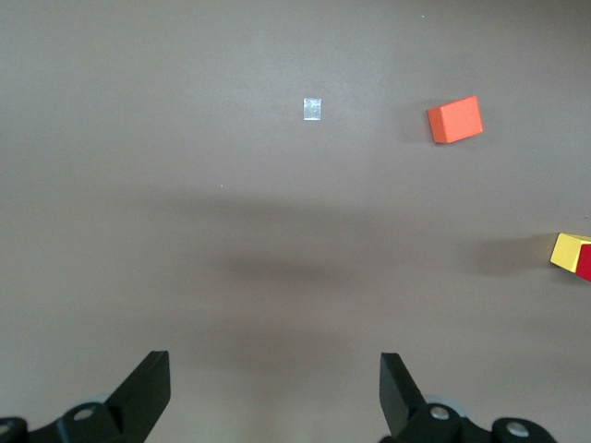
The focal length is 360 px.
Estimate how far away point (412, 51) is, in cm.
49.7
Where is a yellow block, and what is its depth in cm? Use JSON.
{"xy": [567, 248], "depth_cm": 54.0}
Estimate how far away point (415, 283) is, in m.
0.575
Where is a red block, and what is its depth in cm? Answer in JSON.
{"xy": [454, 120], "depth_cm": 47.3}
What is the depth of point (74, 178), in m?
0.532
